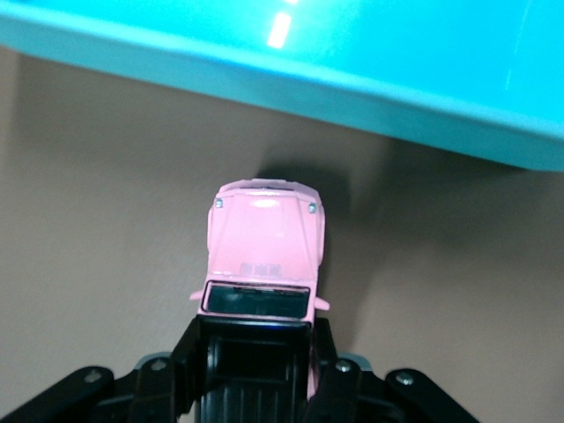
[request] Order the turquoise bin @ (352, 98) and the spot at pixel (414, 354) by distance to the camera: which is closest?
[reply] the turquoise bin @ (352, 98)
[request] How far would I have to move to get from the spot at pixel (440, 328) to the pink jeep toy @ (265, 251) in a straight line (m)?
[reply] approx. 0.113 meters
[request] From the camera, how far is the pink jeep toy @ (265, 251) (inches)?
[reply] approx. 5.7 inches
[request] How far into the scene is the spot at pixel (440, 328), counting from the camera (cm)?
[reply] approx. 18.7 centimeters
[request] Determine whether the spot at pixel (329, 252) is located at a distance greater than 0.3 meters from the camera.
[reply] no
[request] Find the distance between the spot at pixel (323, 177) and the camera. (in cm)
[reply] approx. 18.6 centimeters
